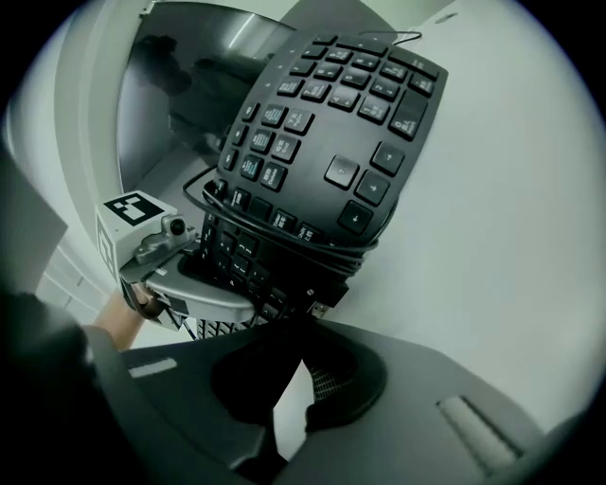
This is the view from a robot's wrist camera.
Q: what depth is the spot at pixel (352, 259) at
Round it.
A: 3 inches
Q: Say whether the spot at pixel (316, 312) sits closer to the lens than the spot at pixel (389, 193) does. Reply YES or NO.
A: NO
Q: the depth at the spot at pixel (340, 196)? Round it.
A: 4 inches
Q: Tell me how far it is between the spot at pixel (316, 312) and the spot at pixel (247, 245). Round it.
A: 3 inches
